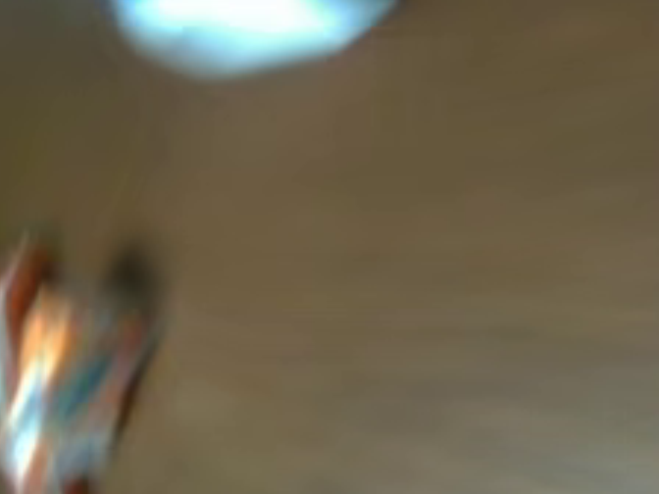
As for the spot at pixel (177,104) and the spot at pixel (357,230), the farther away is the spot at pixel (177,104).
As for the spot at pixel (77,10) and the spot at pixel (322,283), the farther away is the spot at pixel (77,10).
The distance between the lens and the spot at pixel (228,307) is 430 mm.
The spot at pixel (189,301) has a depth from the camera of 443 mm.
